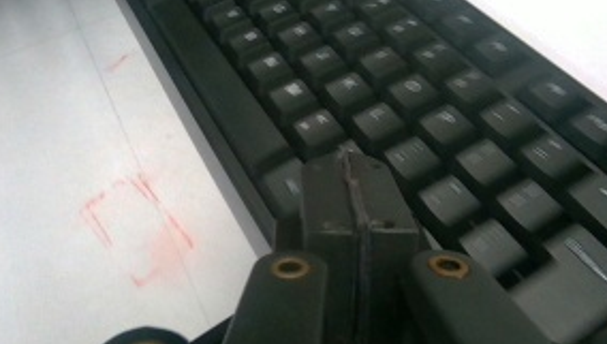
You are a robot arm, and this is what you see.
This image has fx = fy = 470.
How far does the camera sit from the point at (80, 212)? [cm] 17.5 centimetres
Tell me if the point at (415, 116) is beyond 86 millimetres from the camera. yes
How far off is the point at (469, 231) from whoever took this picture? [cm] 13.8 centimetres
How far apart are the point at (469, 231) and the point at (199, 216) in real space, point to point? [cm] 9.3 centimetres
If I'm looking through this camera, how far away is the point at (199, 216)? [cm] 17.0 centimetres
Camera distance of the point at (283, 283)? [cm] 6.8 centimetres
